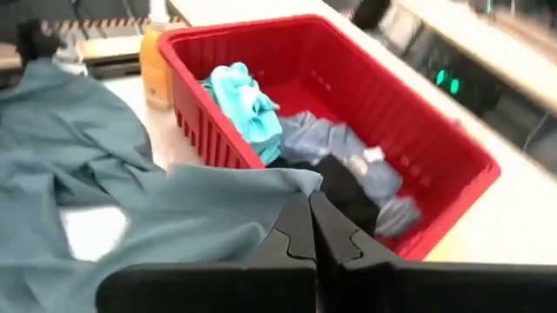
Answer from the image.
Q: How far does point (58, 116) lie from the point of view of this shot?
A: 22.0 in
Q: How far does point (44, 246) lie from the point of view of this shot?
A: 16.8 in
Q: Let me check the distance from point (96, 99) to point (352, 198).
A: 23.5 in
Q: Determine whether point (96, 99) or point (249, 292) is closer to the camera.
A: point (249, 292)
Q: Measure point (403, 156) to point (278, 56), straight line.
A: 16.0 in
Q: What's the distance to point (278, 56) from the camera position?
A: 28.9 in
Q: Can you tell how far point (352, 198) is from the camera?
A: 22.4 in
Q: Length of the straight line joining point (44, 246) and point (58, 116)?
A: 10.8 in
